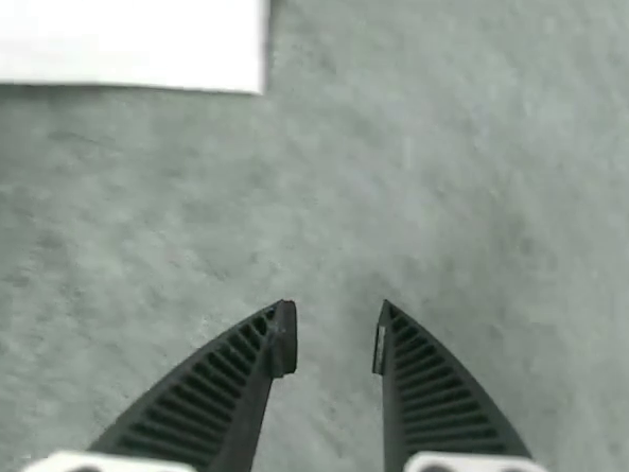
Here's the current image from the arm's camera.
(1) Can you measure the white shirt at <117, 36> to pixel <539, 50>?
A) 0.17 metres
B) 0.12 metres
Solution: A
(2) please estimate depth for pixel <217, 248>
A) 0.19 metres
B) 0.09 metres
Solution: A
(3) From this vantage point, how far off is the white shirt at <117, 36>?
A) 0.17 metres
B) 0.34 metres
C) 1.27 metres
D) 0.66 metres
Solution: A
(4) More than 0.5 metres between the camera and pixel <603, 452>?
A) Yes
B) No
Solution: B
